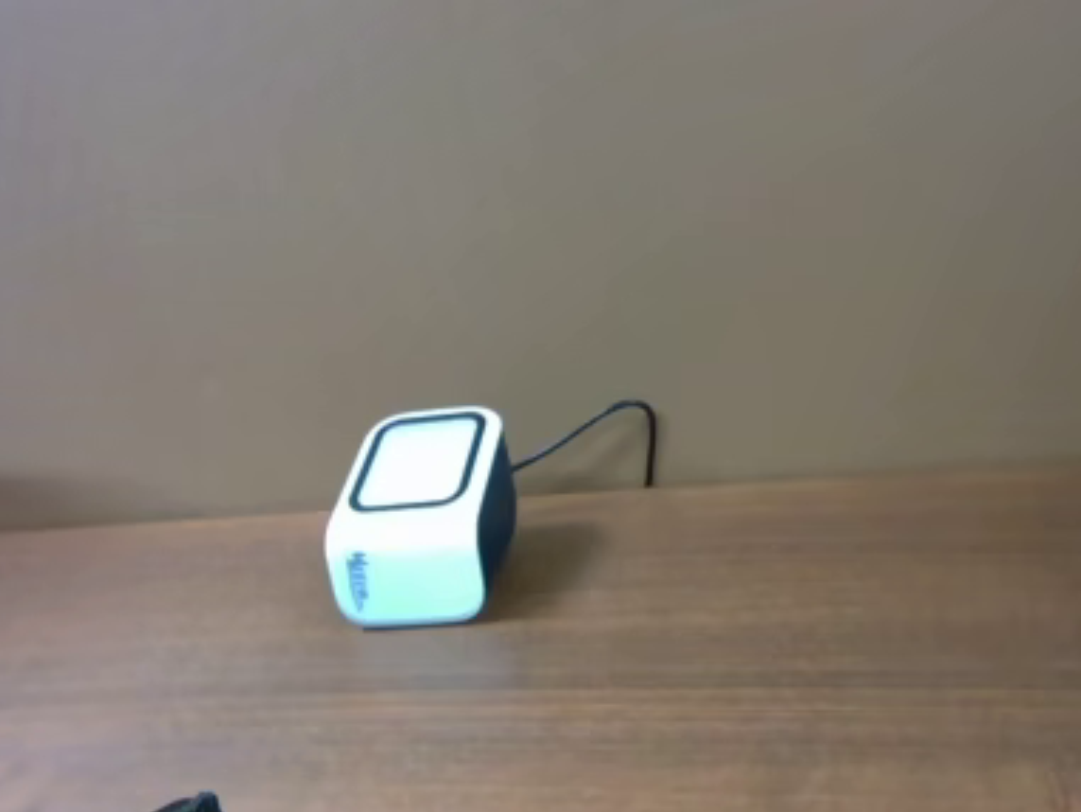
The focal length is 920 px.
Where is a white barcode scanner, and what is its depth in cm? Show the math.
Location: (427, 512)
Edge pixels: (330, 516), (514, 516)
Size in pixels = 514 - 330 = 184 px
Actual size ≈ 10.3 cm
Depth = focal length × actual size / size in pixels = 920 × 10.3 / 184 = 51.5 cm
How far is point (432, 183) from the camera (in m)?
0.581
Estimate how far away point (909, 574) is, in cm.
49.5
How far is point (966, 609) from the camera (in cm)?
45.9
